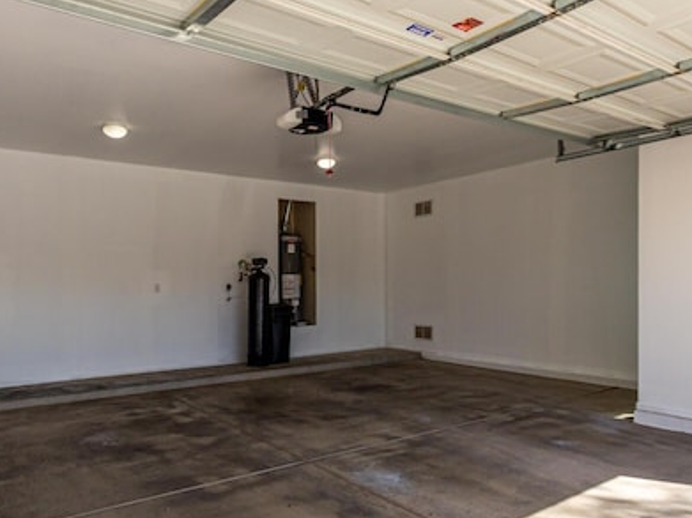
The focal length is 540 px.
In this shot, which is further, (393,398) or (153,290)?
(153,290)

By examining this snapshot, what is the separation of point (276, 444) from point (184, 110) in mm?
3067

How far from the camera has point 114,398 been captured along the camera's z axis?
572 cm

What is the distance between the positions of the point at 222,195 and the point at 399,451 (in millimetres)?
4952

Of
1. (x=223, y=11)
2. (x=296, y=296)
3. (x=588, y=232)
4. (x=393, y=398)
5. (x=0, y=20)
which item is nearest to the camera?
(x=223, y=11)

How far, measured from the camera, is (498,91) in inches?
154

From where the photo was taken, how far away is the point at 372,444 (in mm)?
4244

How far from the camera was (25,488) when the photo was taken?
10.3 feet

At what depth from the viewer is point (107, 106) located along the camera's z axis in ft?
15.5

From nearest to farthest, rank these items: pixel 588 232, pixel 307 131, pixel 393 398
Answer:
pixel 307 131
pixel 393 398
pixel 588 232

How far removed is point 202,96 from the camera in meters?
4.52

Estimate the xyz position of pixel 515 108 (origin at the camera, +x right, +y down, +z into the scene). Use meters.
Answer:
(1.29, -1.14, 4.36)

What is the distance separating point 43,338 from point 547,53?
6.03 m

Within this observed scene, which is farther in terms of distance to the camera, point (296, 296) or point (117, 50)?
point (296, 296)

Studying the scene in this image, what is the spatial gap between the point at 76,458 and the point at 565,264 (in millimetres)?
6139

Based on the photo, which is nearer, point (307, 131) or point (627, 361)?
point (307, 131)

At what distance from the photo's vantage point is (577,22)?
9.51 feet

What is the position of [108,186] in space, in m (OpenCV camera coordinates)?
(-3.07, -0.92, 6.77)

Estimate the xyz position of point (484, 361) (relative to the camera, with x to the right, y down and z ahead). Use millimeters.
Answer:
(2031, 1550, 8057)

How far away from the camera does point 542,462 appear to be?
3.91 metres

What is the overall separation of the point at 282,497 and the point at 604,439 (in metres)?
2.89

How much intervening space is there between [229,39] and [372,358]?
6.23 meters

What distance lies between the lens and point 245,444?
419 cm
